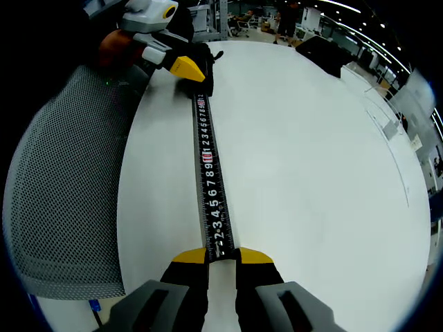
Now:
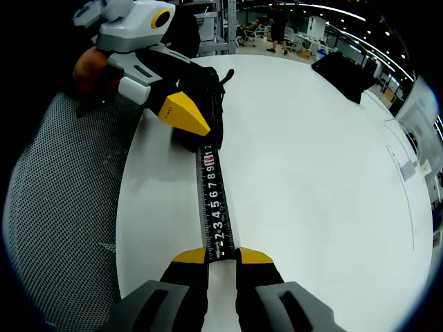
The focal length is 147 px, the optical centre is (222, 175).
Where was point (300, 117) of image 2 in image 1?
[278, 81]
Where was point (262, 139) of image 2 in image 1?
[245, 92]
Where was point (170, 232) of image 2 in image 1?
[171, 151]
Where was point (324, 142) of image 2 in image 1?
[299, 97]
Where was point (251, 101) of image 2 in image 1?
[238, 71]
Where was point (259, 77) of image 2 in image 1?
[246, 56]
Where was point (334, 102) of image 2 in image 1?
[313, 75]
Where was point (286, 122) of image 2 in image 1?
[265, 84]
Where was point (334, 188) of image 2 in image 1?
[309, 126]
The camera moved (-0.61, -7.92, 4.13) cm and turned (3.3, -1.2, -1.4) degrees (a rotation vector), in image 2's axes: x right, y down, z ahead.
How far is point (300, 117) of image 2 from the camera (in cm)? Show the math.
Same point in image 1: (278, 81)
Lens distortion: too large to triangulate
Estimated depth ≈ 20.8 cm
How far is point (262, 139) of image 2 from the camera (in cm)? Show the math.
Same point in image 1: (245, 92)
Lens distortion: too large to triangulate
Estimated depth ≈ 18.6 cm
